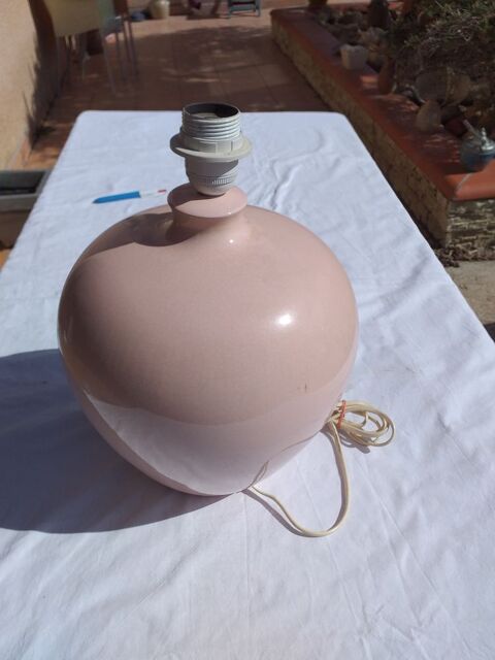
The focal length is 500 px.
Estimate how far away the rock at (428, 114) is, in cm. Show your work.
Endpoints: (429, 100), (429, 132)
True size ≈ 17.0 cm
Size in pixels = 132 − 100 = 32 px
Distance from the camera = focal length × true size ÷ size in pixels = 500 × 17.0 ÷ 32 = 265.6 cm
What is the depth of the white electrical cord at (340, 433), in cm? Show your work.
Endpoints: (282, 519), (391, 418)
True size ≈ 14.8 cm
Size in pixels = √((391 − 282)² + (519 − 418)²) = 149 px
Distance from the camera = focal length × true size ÷ size in pixels = 500 × 14.8 ÷ 149 = 49.7 cm
